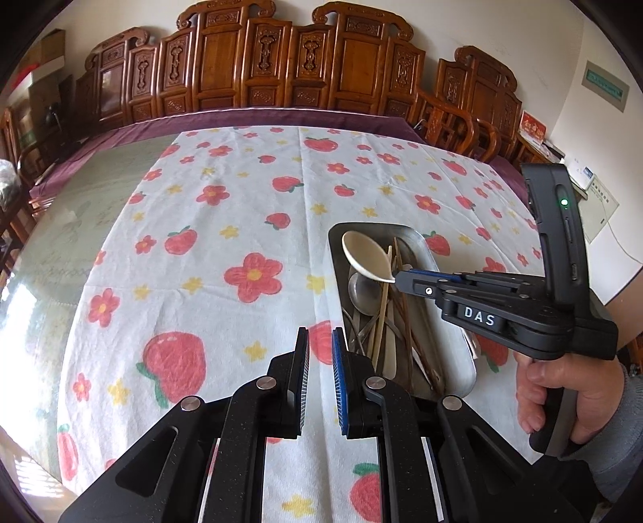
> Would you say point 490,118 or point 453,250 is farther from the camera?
Point 490,118
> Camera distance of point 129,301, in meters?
0.237 metres
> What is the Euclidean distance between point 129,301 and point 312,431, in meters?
0.258 metres
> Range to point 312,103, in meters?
1.030 metres
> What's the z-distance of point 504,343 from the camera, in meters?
0.101 metres
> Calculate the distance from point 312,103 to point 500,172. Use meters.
0.996 metres
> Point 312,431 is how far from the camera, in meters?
0.192 metres
